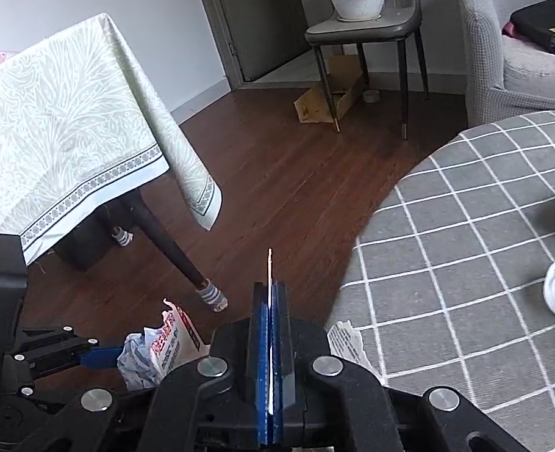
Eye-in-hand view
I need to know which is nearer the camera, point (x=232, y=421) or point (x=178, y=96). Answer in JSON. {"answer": "point (x=232, y=421)"}
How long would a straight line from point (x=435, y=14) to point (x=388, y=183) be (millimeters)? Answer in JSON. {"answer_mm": 844}
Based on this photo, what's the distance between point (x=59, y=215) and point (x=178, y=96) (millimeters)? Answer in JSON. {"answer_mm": 1765}
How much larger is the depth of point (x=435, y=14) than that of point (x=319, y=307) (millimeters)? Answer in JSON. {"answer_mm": 456}
